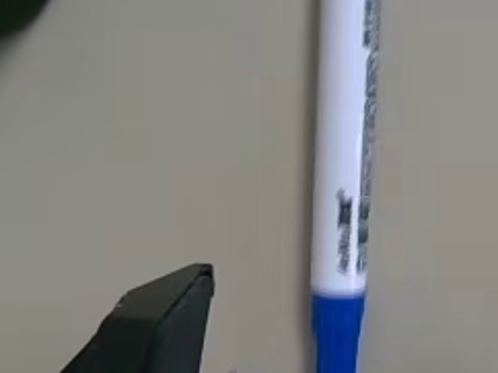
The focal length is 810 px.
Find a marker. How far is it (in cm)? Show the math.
Position in the image: (348, 120)
Endpoints: (315, 136), (375, 139)
Span in the image = sqrt((375 - 315)^2 + (139 - 136)^2) = 60 px
Actual span ≈ 1.4 cm
Depth = focal length * actual span / span in the image = 810 * 1.4 / 60 = 18.9 cm
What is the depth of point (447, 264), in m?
0.21
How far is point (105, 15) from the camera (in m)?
0.21
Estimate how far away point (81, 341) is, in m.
0.23
